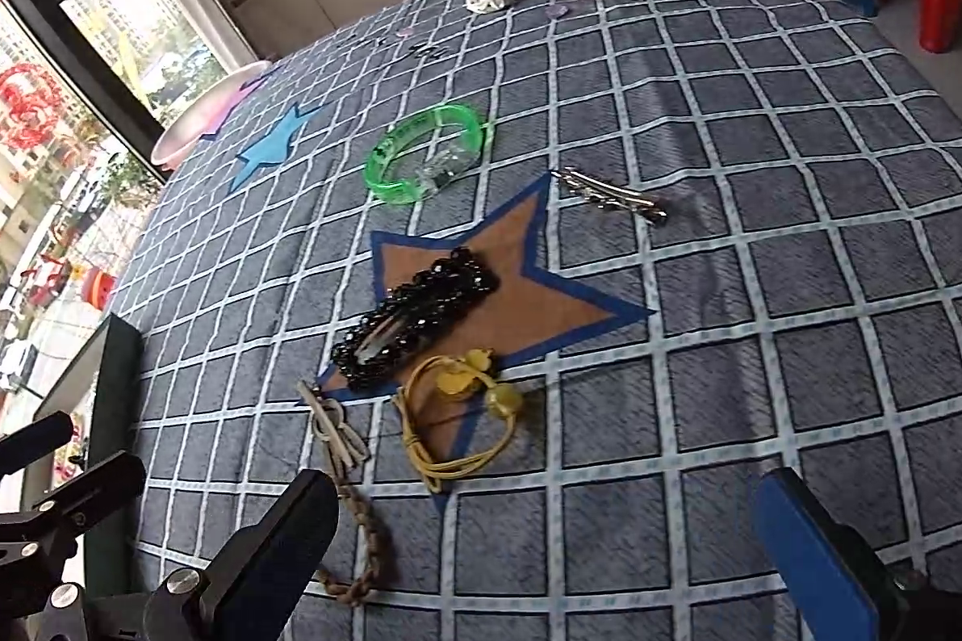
Q1. To get to the black beaded clip located at column 417, row 316 in this view, which way must the silver clip located at column 611, row 194 slide, left or right? Return JSON.
A1. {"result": "left"}

Q2. Should the silver clip located at column 611, row 194 go down or up in the frame in order to reach the black beaded clip located at column 417, row 316? Return JSON.
A2. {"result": "down"}

